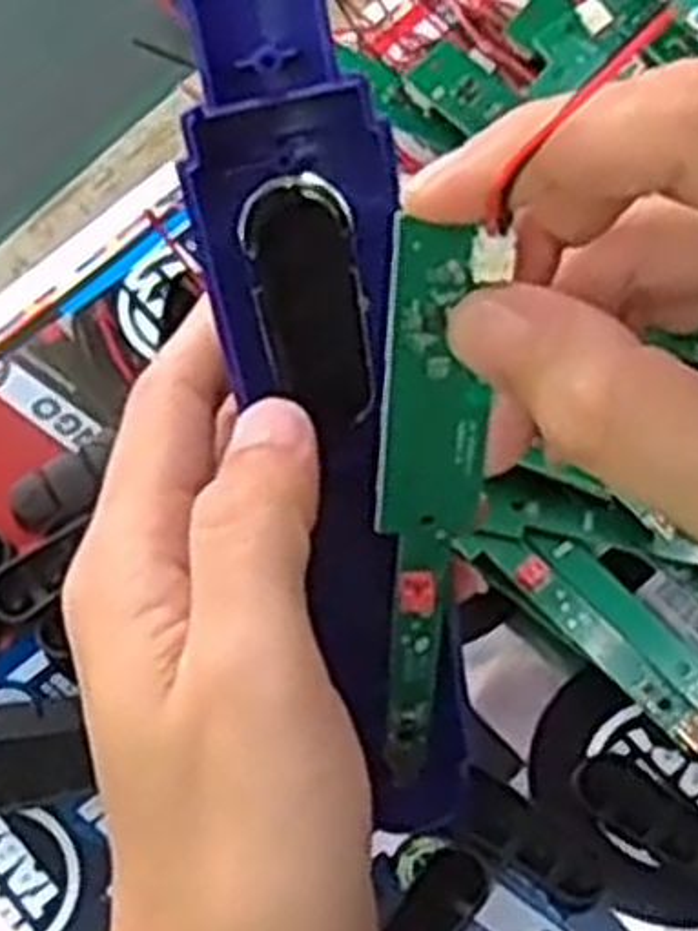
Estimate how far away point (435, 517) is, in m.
0.273
